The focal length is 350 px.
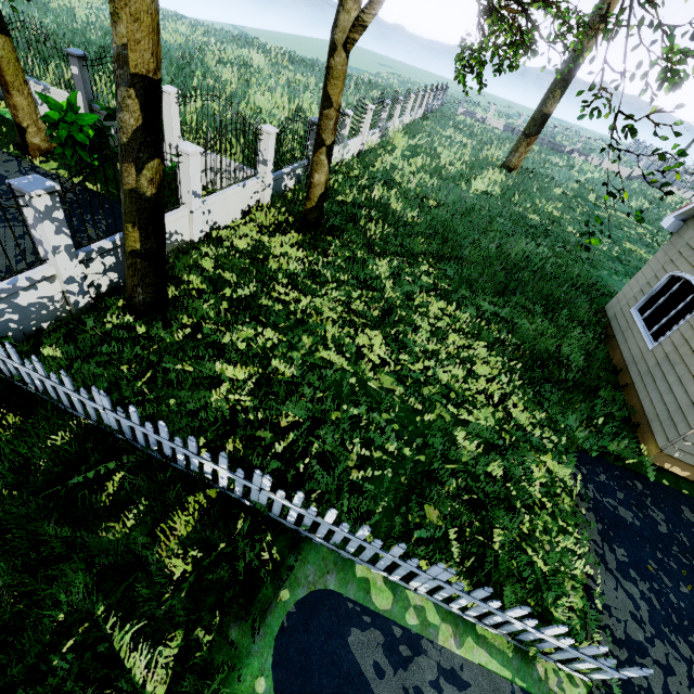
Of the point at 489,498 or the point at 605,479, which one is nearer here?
the point at 489,498

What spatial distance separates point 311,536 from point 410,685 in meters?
1.97

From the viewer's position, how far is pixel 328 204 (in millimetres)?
12656

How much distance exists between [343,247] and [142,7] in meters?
6.81

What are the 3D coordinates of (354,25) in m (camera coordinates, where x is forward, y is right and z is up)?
(7.19, 0.15, 6.66)

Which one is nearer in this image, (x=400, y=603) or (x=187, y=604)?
(x=187, y=604)

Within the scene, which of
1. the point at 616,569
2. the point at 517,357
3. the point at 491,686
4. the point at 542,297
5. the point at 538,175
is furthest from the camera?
the point at 538,175

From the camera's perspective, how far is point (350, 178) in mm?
14969

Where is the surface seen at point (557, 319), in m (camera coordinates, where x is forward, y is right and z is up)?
(10.84, 6.59, 0.86)

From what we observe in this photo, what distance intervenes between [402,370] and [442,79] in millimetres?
97625

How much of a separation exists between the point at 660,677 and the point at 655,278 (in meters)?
9.36

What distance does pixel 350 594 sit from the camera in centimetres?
458

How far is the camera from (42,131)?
10.5m

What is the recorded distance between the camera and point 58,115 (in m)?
8.51

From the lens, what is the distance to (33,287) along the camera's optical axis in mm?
5656

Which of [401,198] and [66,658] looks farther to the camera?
[401,198]

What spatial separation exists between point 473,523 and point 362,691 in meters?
2.68

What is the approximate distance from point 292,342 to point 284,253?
10.7 ft

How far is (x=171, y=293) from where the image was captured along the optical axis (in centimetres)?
788

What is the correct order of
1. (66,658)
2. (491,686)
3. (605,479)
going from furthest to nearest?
(605,479) > (491,686) > (66,658)

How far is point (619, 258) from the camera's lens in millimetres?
17109

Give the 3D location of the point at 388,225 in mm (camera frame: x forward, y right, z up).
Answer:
(13016, 1566, 4576)

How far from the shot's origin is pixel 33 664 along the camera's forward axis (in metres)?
3.47
